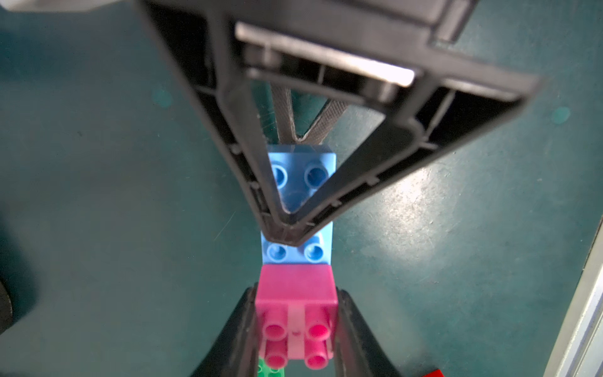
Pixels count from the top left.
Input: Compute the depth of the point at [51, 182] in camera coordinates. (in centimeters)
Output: That's 16.1 cm.
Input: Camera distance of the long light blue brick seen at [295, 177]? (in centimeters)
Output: The long light blue brick seen at [295, 177] sits about 8.8 cm away.
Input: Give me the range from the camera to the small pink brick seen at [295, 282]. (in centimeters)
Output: About 8.6 cm.
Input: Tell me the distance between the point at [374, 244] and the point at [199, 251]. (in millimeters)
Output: My estimate is 149 mm.
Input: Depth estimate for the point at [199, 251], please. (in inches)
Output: Close to 7.1 in.
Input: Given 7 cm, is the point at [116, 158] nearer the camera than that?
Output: No
